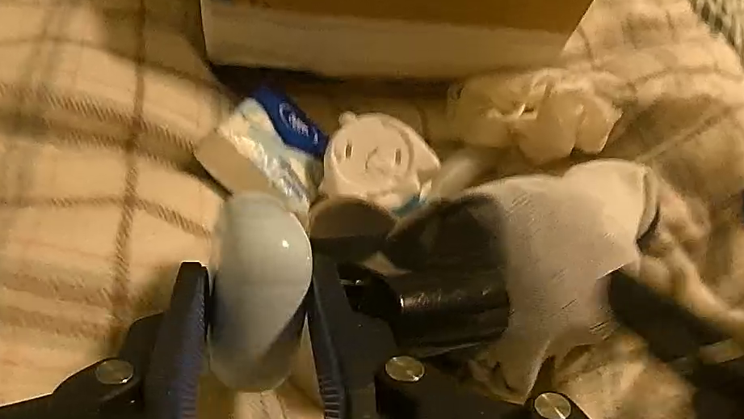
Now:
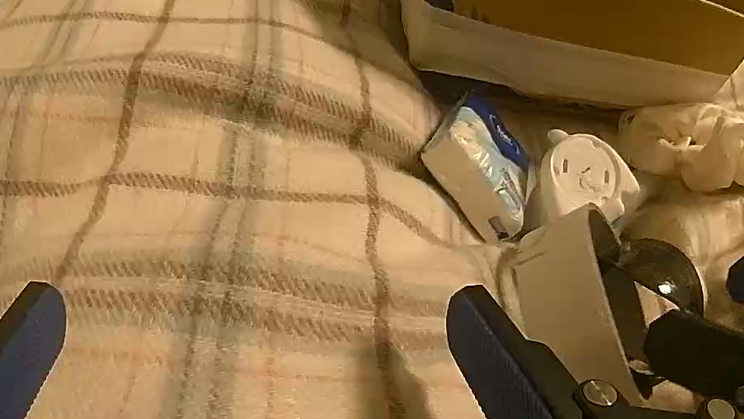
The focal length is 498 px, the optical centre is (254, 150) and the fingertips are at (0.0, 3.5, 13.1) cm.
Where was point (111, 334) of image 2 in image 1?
out of view
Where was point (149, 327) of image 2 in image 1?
out of view
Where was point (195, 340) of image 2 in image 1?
out of view
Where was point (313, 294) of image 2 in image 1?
[52, 293]
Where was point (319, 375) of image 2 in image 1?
[53, 366]
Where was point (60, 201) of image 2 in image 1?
out of view
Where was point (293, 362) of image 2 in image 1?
[31, 354]
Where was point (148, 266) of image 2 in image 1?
out of view
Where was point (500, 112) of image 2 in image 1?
[300, 98]
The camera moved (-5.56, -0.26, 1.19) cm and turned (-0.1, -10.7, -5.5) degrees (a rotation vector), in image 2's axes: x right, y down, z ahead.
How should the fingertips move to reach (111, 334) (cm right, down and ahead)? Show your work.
In image 1: out of view, so can't triangulate
Depth ≈ 11.9 cm
Right of the camera ≈ -3.7 cm
Down from the camera ≈ 4.7 cm
Offset = (right, down, depth) − fingertips = (-3.7, 4.7, 11.9) − (0.0, 3.5, 13.1) = (-3.7, 1.2, -1.2) cm
If I closed now, would that point be between the fingertips? maybe
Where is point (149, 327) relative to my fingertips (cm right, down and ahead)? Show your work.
In image 1: out of view, so can't triangulate
Depth ≈ 12.1 cm
Right of the camera ≈ -2.7 cm
Down from the camera ≈ 4.5 cm
Offset = (right, down, depth) − fingertips = (-2.7, 4.5, 12.1) − (0.0, 3.5, 13.1) = (-2.7, 1.0, -1.0) cm
If I closed now, would that point be between the fingertips? maybe
